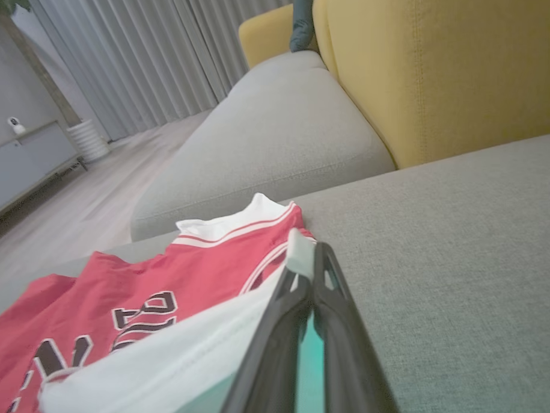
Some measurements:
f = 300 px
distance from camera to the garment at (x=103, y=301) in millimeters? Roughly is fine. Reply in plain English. Seen from the camera, the garment at (x=103, y=301) lies at a depth of 283mm.
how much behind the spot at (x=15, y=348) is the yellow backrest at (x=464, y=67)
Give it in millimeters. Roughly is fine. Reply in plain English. The extra depth of the yellow backrest at (x=464, y=67) over the spot at (x=15, y=348) is 98mm.
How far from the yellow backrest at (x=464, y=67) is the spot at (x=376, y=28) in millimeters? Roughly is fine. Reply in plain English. A straight line from the spot at (x=376, y=28) to the yellow backrest at (x=464, y=67) would be 190mm long.
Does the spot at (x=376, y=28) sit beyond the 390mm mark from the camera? Yes.
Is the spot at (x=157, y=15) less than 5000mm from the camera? Yes.
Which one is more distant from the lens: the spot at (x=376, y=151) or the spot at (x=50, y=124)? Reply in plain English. Between the spot at (x=376, y=151) and the spot at (x=50, y=124), the object deeper in the scene is the spot at (x=50, y=124).
